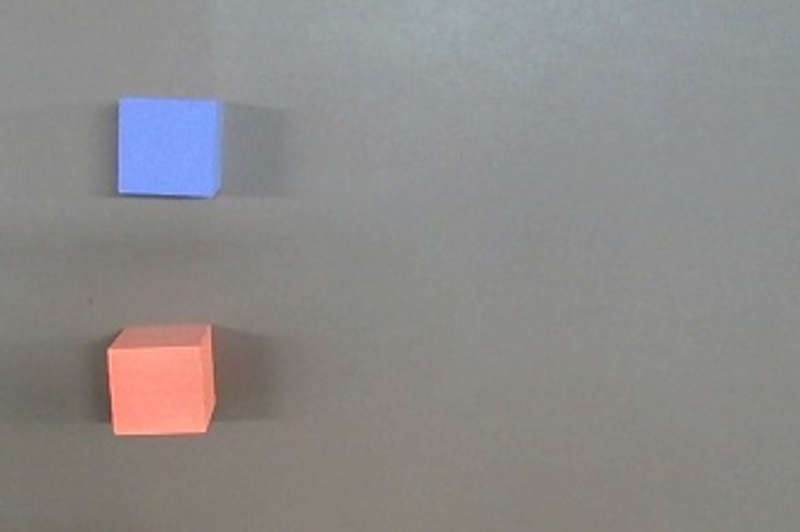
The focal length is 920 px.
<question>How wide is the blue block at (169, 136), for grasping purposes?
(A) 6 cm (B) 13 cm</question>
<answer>(A)</answer>
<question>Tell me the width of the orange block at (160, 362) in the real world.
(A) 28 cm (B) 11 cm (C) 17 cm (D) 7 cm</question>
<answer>(D)</answer>
